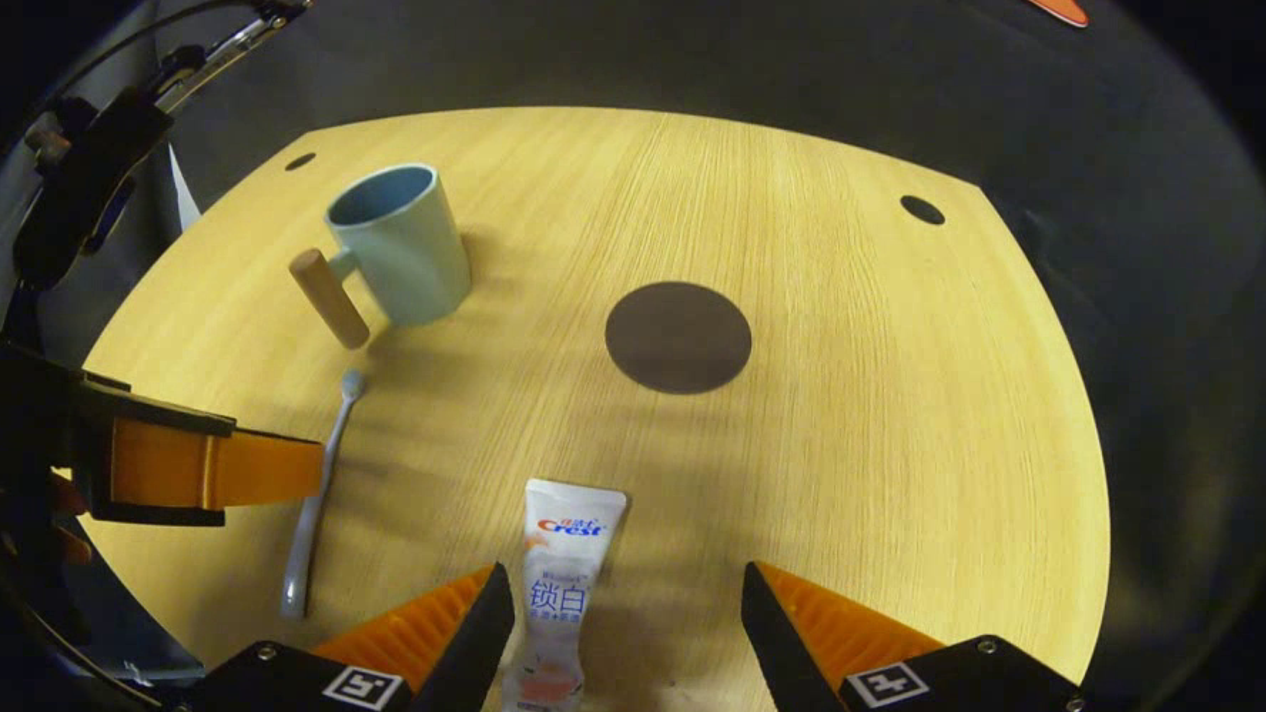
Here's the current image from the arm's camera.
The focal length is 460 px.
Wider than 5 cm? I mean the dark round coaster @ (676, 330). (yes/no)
Yes
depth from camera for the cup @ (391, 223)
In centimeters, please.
21.1 cm
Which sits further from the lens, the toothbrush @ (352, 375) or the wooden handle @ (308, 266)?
The toothbrush
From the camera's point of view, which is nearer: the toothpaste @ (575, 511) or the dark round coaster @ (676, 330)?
The toothpaste
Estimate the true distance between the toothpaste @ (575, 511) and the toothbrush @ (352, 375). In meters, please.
0.176 m
